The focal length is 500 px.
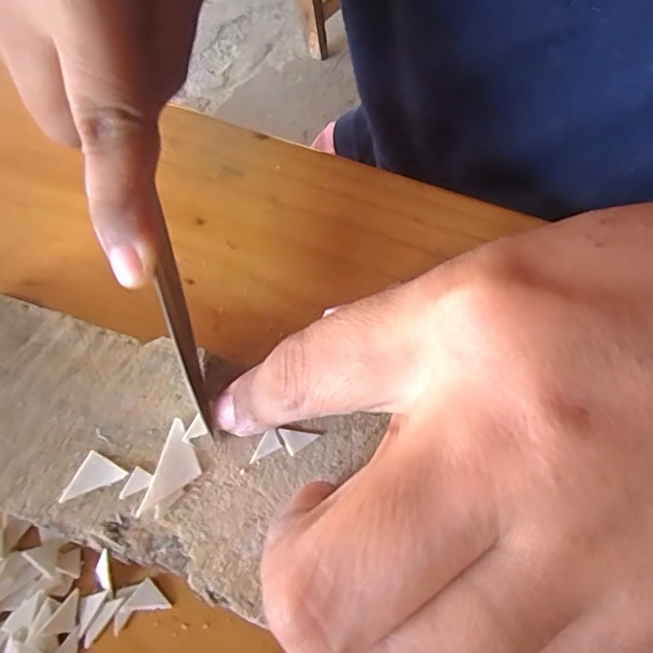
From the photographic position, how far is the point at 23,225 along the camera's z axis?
20.3cm

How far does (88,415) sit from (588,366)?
13.1 cm

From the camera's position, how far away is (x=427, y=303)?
0.289ft

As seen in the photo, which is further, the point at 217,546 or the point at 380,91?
the point at 380,91

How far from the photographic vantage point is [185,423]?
0.486 feet

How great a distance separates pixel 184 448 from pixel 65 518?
0.031 m

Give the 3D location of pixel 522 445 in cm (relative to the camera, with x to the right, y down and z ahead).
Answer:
(3.0, 1.8, 7.6)

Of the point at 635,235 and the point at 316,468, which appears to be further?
the point at 316,468

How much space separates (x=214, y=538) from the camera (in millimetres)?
134

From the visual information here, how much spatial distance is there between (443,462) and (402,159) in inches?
9.27

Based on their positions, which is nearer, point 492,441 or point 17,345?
point 492,441

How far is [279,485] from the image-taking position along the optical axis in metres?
0.139

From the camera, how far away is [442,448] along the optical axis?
3.20 inches

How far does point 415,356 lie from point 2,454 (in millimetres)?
119

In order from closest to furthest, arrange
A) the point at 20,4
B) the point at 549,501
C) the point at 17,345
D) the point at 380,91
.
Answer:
the point at 549,501, the point at 20,4, the point at 17,345, the point at 380,91

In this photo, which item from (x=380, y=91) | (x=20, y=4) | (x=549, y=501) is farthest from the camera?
(x=380, y=91)

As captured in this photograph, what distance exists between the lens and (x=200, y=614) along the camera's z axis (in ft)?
0.460

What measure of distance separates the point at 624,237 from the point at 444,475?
5.3 cm

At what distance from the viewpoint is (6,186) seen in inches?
8.38

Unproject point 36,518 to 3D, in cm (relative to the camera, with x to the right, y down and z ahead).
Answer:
(-7.0, 4.6, 14.1)

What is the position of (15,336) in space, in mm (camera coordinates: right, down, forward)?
(-92, 2, 165)

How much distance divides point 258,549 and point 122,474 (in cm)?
4.1

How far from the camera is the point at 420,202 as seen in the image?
0.190 metres
